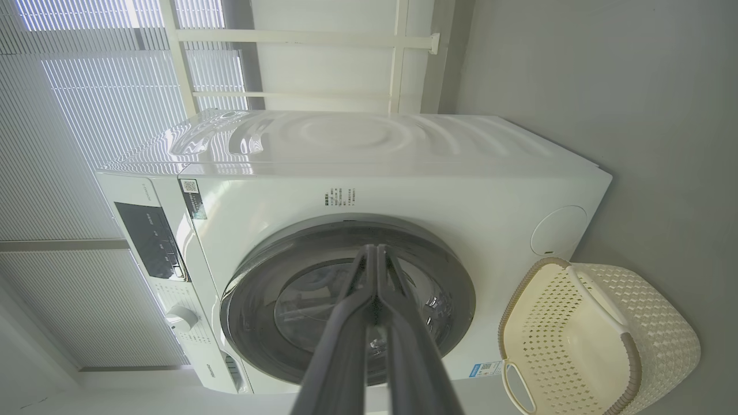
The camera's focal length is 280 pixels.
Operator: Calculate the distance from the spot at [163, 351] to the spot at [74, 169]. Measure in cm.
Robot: Around 117.5cm.
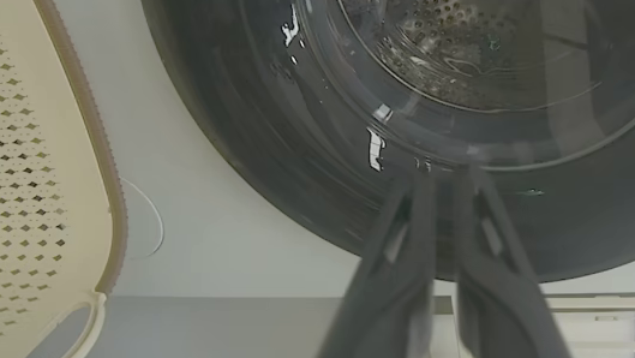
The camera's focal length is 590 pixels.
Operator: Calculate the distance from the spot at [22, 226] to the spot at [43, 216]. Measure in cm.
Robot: Around 2.0cm.
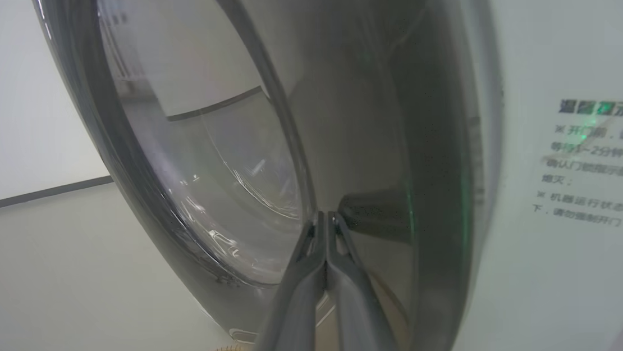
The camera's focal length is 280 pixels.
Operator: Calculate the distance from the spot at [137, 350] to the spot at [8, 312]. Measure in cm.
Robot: Around 49.6cm.
